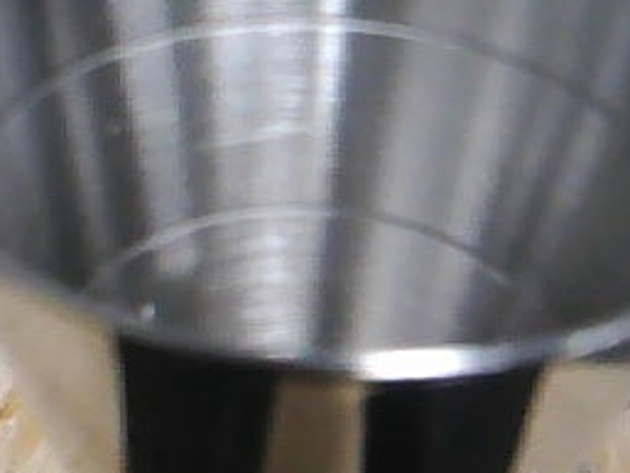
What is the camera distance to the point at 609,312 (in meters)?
0.10

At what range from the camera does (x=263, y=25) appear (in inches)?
4.13

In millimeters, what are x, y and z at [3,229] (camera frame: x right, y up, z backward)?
(-23, 1, -89)

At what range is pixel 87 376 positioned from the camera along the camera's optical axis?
0.206 feet

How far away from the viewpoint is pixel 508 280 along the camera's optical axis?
11.1 cm

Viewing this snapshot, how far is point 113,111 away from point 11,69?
13 millimetres

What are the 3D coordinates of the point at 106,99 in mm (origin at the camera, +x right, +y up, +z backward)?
(-17, 11, -100)

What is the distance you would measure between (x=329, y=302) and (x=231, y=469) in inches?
2.13

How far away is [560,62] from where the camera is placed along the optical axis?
0.329ft

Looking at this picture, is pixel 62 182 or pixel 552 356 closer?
pixel 552 356

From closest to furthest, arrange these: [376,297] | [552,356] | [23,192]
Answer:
[552,356] < [23,192] < [376,297]

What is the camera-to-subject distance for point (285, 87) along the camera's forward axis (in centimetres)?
10.8

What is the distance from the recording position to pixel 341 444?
62 mm

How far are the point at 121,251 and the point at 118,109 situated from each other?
0.044 ft

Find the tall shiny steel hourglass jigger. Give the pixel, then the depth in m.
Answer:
(337, 153), 0.112 m

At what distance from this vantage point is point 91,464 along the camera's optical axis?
0.07 meters

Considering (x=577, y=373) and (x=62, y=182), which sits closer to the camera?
(x=577, y=373)
